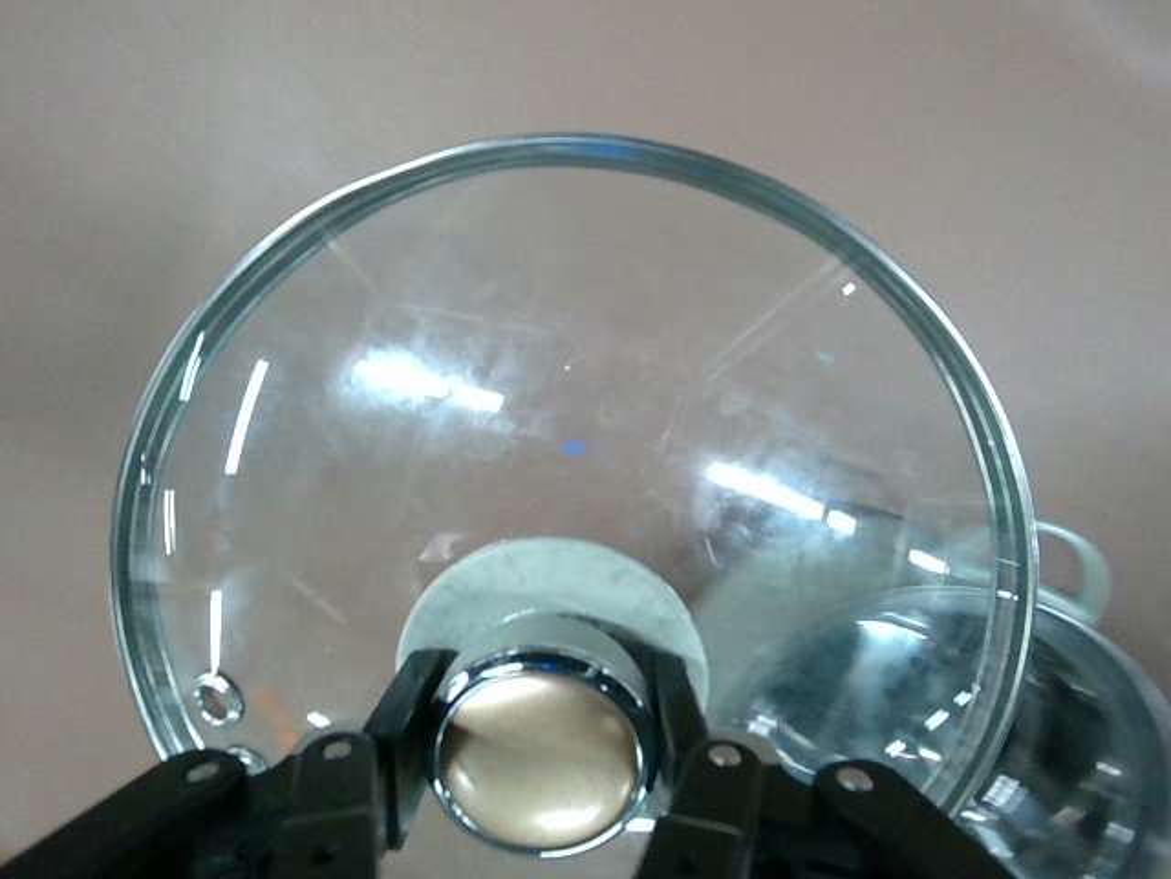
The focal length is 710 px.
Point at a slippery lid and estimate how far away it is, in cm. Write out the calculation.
Pixel: (445, 429)
Opposite edges: (134, 433), (1026, 488)
Apparent span = sqrt((1026 - 134)**2 + (488 - 433)**2) = 894 px
Actual span ~ 24.7 cm
Distance = focal length * actual span / apparent span = 710 * 24.7 / 894 = 19.6 cm
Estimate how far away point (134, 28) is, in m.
0.430
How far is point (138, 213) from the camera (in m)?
0.448
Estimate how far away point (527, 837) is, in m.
0.141
